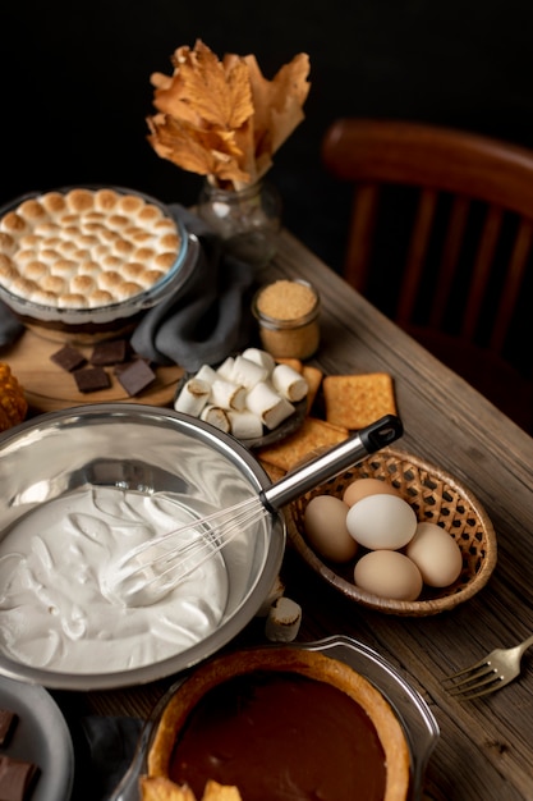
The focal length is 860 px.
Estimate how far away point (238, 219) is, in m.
1.415
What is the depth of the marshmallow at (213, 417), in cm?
112.8
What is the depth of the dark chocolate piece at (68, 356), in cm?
127.3
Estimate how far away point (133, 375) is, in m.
1.238
